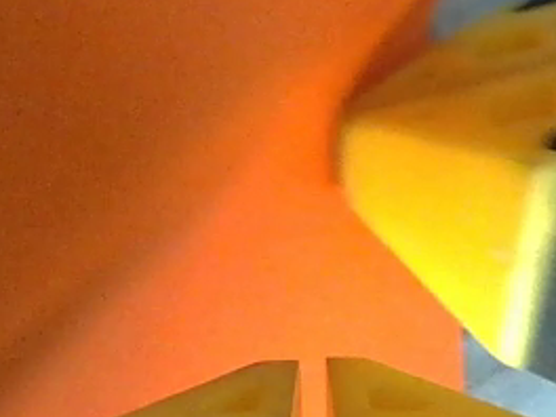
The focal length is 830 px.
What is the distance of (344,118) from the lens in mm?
128

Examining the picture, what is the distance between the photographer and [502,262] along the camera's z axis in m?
0.108

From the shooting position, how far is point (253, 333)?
131 mm

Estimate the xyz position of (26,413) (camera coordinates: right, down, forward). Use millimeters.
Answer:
(-30, 24, 105)

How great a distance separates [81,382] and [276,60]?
5.0cm

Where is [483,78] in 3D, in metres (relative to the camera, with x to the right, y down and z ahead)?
(0.030, -0.019, 0.120)

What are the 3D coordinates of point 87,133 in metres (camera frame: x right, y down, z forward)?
(-0.022, -0.009, 0.097)

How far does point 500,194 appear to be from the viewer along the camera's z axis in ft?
0.342

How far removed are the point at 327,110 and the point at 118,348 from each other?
0.046 meters

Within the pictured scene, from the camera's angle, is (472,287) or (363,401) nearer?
(363,401)

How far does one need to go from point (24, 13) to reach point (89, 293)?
0.036 metres

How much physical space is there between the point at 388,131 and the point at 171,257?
0.115 feet

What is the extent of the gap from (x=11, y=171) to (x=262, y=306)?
5.0 cm

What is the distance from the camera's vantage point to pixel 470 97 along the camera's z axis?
116mm

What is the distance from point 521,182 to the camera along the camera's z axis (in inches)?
3.96

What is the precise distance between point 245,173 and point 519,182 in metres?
0.038

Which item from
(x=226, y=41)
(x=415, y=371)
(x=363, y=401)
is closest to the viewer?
(x=363, y=401)

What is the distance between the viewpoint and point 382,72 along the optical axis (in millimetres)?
134

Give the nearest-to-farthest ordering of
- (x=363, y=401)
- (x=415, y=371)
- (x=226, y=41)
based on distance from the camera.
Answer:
(x=363, y=401) < (x=226, y=41) < (x=415, y=371)

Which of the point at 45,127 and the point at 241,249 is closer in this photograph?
the point at 45,127

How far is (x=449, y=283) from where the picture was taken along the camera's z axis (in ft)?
0.391

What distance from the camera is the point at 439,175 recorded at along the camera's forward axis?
11.2 cm

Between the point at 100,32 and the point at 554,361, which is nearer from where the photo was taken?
the point at 100,32
